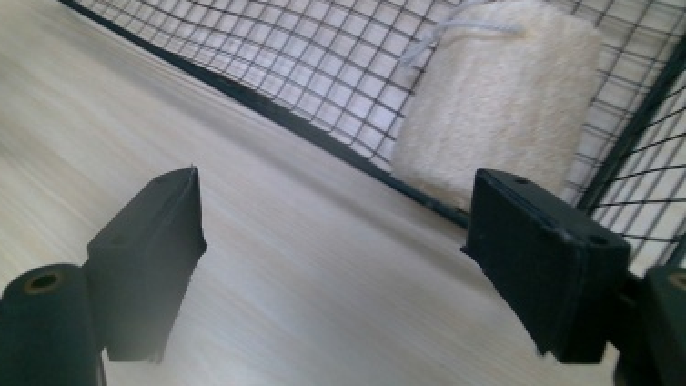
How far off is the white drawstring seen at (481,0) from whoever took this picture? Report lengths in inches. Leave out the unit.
6.0
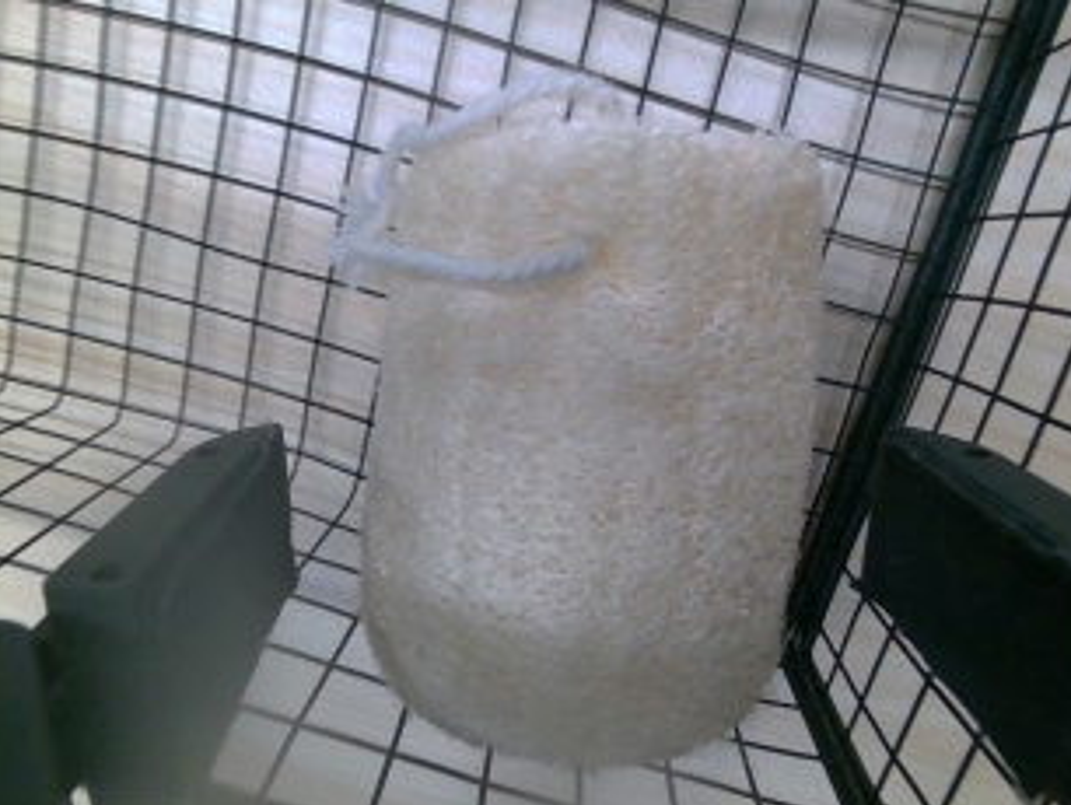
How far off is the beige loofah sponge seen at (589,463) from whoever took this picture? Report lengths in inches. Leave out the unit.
3.4
